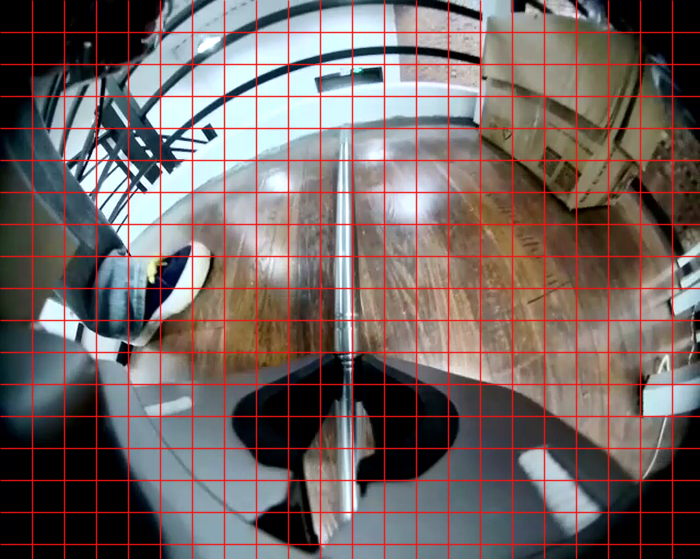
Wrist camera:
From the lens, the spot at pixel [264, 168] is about 14.2 inches away.
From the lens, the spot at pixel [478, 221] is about 6.5 inches away.
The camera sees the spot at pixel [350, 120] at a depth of 16.2 inches.
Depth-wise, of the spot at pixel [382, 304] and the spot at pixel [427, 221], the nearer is the spot at pixel [382, 304].
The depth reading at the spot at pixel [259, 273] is 7.5 inches.
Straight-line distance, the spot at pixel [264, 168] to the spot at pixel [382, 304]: 17.7 inches.
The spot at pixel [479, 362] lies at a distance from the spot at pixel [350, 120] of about 25.3 inches.
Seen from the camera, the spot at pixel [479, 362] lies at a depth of 4.1 inches.
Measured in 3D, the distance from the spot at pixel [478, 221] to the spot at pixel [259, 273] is 10.9 inches.
